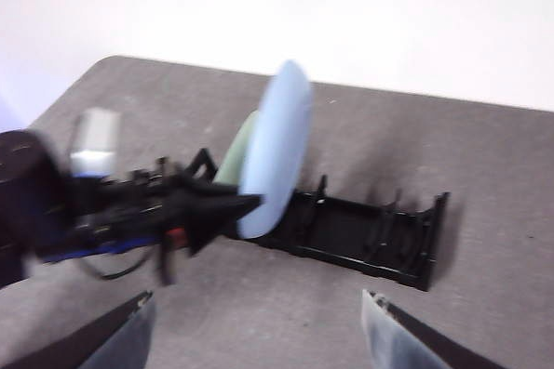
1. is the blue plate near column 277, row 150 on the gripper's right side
yes
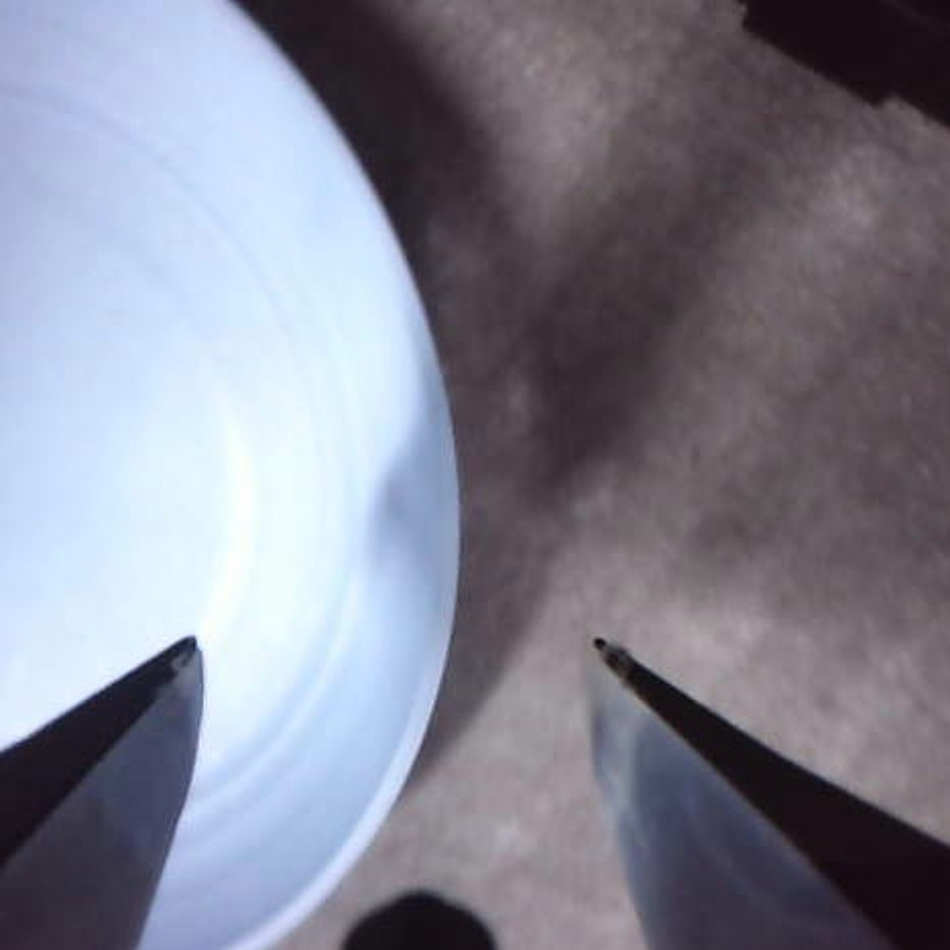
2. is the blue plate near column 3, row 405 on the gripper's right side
no
